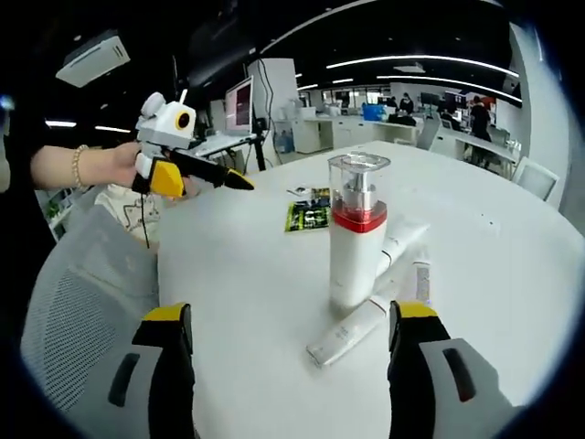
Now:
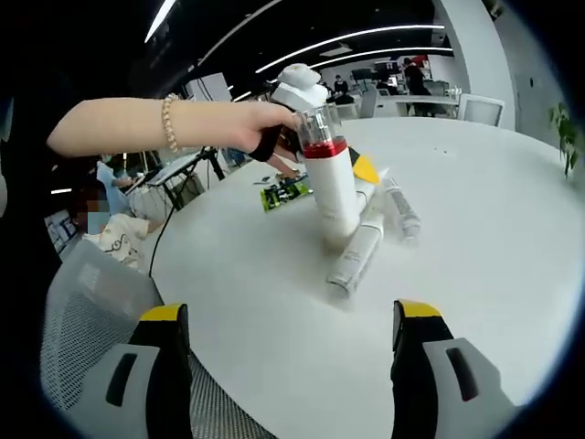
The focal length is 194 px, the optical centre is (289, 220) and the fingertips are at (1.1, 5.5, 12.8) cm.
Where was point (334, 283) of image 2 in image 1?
[311, 354]
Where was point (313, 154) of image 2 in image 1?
[343, 221]
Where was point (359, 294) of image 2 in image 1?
[334, 371]
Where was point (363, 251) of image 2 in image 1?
[354, 333]
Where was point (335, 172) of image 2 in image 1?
[359, 249]
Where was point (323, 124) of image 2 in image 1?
[365, 188]
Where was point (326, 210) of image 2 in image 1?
[337, 278]
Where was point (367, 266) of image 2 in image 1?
[354, 349]
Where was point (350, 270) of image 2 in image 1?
[332, 348]
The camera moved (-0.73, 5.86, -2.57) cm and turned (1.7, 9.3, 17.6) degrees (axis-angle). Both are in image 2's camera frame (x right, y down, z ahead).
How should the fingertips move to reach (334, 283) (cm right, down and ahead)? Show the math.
Same point in image 1: (311, 354)
Lens distortion: too large to triangulate
Depth ≈ 17.1 cm
Right of the camera ≈ 4.1 cm
Down from the camera ≈ 5.9 cm
From the fingertips = (right, down, depth) − fingertips = (4.1, 5.9, 17.1) − (1.1, 5.5, 12.8) = (3.0, 0.4, 4.3) cm
Would closing now pinch that exact spot? no
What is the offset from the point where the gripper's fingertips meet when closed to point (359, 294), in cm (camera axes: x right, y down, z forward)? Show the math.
Same point in image 1: (334, 371)
Lens distortion: too large to triangulate
Depth ≈ 17.6 cm
Right of the camera ≈ 7.0 cm
Down from the camera ≈ 7.5 cm
From the fingertips = (right, down, depth) − fingertips = (7.0, 7.5, 17.6) − (1.1, 5.5, 12.8) = (5.9, 2.0, 4.8) cm
Would closing now pinch that exact spot? no
